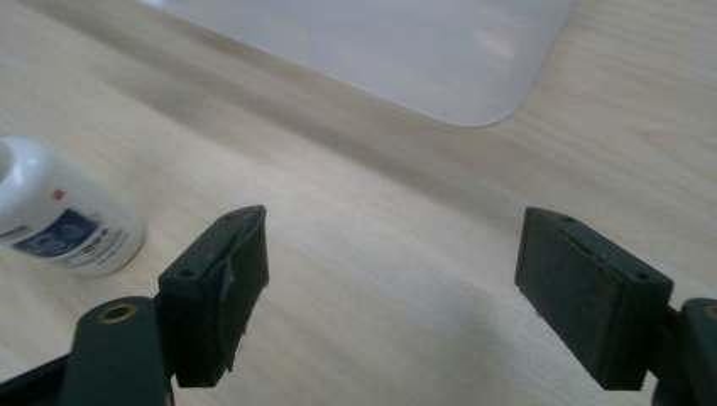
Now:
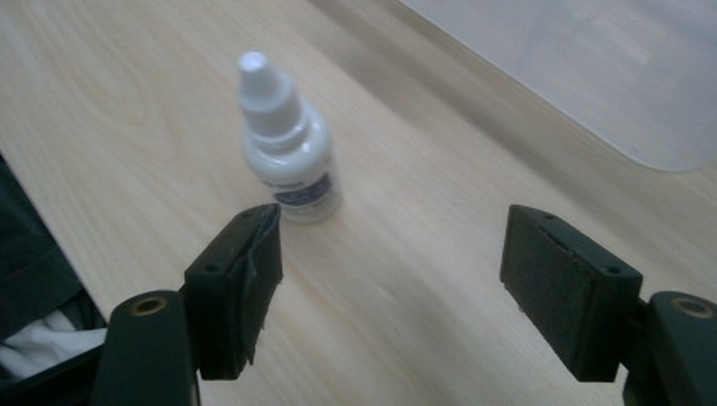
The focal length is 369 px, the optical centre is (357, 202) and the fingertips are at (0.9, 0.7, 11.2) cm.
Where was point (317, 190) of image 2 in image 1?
[63, 233]
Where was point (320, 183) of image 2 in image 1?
[63, 222]
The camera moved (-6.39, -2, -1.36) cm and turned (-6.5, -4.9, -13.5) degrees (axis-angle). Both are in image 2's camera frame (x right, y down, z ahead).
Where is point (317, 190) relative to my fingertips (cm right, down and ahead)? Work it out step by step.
Same point in image 1: (63, 233)
Lens distortion: small
Without the rotation = (63, 233) rotated by (6.5, 4.9, 13.5) degrees = (115, 129)
Shift in x = 115 - 317 = -202 px
Pixels from centre = 115 - 357 = -242 px
Depth = (focal length * move right - pixels from centre * move ahead) / shift = (369 * (-6.39) - (-242) * (-1.36)) / (-202) = (-2357.91 - 329.12) / (-202) = -2687.03 / (-202) = 13.3 cm
Right of the camera = (x - centre x) * depth / focal length = (317 - 357) * 13.3 / 369 = -1.4 cm
Down from the camera = (y - centre y) * depth / focal length = (190 - 202) * 13.3 / 369 = -0.4 cm
Offset = (right, down, depth) - fingertips = (-1.4, -0.4, 13.3) - (0.9, 0.7, 11.2) = (-2.3, -1.1, 2.1) cm
Is that point where the fingertips would close? no
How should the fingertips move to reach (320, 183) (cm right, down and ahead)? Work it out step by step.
Same point in image 1: (63, 222)
Lens distortion: small
Without the rotation = (63, 222) rotated by (6.5, 4.9, 13.5) degrees = (116, 118)
Shift in x = 116 - 320 = -204 px
Pixels from centre = 116 - 357 = -241 px
Depth = (focal length * move right - pixels from centre * move ahead) / shift = (369 * (-6.39) - (-241) * (-1.36)) / (-204) = (-2357.91 - 327.76) / (-204) = -2685.67 / (-204) = 13.2 cm
Right of the camera = (x - centre x) * depth / focal length = (320 - 357) * 13.2 / 369 = -1.3 cm
Down from the camera = (y - centre y) * depth / focal length = (183 - 202) * 13.2 / 369 = -0.7 cm
Offset = (right, down, depth) - fingertips = (-1.3, -0.7, 13.2) - (0.9, 0.7, 11.2) = (-2.2, -1.4, 2.0) cm
Is that point where the fingertips would close? no
